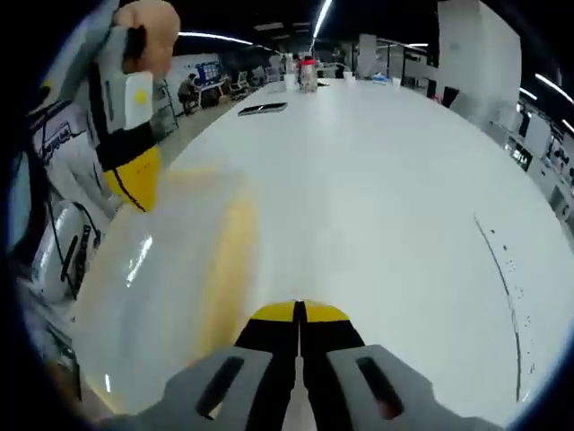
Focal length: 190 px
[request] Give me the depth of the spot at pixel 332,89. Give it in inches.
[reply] about 31.7 inches
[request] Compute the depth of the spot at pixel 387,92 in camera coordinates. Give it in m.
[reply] about 0.839 metres
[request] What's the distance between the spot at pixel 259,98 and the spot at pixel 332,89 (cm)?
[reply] about 37.9 centimetres
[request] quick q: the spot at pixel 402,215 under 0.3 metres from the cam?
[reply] yep
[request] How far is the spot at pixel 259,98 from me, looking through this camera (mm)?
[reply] about 735 millimetres
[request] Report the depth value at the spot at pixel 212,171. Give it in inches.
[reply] about 11.4 inches
